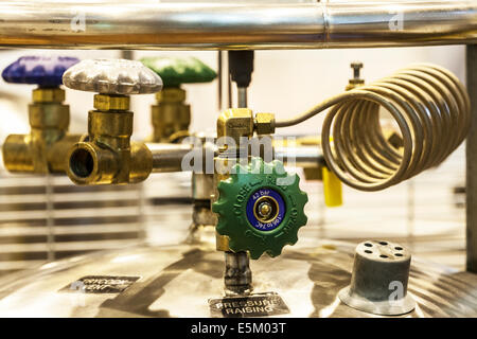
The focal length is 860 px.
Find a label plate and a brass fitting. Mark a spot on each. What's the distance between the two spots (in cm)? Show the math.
Label plate: pixel (248, 306), depth ≈ 74.6 cm
Brass fitting: pixel (224, 163), depth ≈ 71.9 cm
Gap in the image plane ≈ 12.6 cm
Depth gap = 74.6 - 71.9 = 2.7 cm
Distance = sqrt(gap in the image plane^2 + depth gap^2) = sqrt(12.6^2 + 2.7^2) = 12.9 cm
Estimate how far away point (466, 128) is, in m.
0.854
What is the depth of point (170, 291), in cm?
78.7
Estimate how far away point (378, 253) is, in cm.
73.3
